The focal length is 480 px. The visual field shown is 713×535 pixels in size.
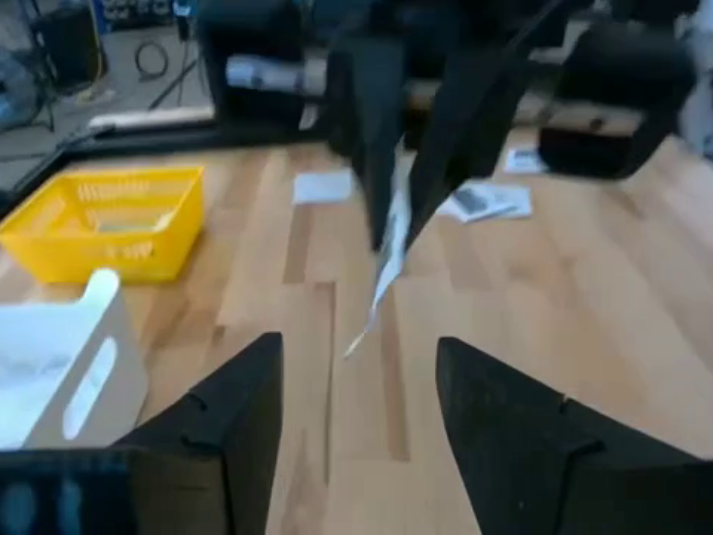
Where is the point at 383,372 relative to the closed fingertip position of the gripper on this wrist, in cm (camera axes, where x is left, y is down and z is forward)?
(-1.5, 4.5, 19.2)

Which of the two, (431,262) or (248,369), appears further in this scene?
(431,262)

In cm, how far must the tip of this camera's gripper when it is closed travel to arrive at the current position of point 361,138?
9.1

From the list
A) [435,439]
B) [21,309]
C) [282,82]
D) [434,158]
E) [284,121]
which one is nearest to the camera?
[434,158]

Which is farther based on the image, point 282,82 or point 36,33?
point 36,33

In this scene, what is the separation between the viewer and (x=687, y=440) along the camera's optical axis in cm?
25.6

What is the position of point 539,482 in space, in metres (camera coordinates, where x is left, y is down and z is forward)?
(-0.025, 0.030, 0.068)

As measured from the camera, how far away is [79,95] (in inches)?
143.96

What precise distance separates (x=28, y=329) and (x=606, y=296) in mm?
388

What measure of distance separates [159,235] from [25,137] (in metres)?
3.651

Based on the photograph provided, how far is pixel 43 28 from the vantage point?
11.425 feet

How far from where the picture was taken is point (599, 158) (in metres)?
0.214

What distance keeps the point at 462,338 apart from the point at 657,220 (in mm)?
220

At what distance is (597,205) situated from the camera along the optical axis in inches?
17.38

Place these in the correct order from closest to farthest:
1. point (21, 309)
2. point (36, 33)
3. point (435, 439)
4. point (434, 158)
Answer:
point (434, 158) < point (435, 439) < point (21, 309) < point (36, 33)

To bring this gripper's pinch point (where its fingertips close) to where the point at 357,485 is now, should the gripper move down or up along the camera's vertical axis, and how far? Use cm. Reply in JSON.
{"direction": "down", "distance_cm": 9.1}

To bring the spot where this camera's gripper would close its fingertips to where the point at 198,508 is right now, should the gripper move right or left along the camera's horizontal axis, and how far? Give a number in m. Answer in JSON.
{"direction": "left", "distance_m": 0.019}

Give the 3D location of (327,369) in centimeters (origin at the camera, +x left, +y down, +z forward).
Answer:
(1.9, 6.5, 30.7)

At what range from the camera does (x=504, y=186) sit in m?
0.477

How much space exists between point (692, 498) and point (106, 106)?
4.095 metres

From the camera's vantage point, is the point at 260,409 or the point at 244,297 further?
the point at 244,297

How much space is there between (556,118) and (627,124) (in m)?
0.025

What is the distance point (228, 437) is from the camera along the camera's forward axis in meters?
0.062

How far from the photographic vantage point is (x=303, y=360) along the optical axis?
1.028 feet

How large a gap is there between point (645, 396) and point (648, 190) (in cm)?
25.0

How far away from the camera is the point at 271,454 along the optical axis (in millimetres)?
90

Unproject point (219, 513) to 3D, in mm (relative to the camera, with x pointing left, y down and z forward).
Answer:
(17, 31, 59)
